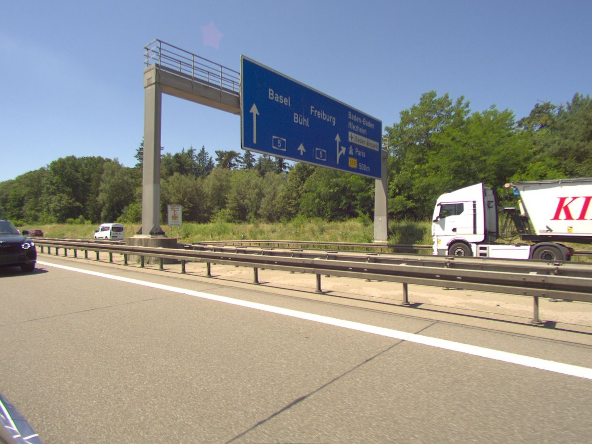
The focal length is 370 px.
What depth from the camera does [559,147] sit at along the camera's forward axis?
35136mm

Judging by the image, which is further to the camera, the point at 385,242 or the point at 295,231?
the point at 295,231

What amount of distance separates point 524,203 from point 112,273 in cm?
1687

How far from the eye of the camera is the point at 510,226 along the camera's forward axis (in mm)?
16860

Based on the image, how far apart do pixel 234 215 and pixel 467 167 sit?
52127 millimetres

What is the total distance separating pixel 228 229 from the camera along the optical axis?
44.9m

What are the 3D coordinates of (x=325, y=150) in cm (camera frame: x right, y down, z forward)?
(187, -432, 2305)

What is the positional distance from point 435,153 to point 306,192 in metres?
19.0

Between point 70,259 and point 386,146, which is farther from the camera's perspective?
point 386,146

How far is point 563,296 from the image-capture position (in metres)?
4.87

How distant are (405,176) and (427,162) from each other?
3842mm

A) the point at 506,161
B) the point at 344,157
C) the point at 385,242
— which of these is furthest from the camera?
the point at 506,161

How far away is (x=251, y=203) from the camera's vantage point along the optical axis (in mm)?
73071

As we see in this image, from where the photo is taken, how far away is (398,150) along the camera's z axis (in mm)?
39662

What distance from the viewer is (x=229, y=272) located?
38.1 ft

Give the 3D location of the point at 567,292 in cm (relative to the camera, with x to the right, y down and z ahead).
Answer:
(354, 90, 484)

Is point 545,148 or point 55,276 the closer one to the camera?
point 55,276

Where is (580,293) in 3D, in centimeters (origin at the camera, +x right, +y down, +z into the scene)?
(363, 88, 474)

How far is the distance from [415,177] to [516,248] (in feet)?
65.8

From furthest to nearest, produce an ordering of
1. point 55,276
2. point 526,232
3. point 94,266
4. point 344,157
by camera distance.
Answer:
point 344,157 → point 526,232 → point 94,266 → point 55,276

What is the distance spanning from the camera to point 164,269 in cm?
1215

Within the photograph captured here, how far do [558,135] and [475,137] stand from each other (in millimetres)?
8746

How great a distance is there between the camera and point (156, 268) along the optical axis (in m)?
12.8
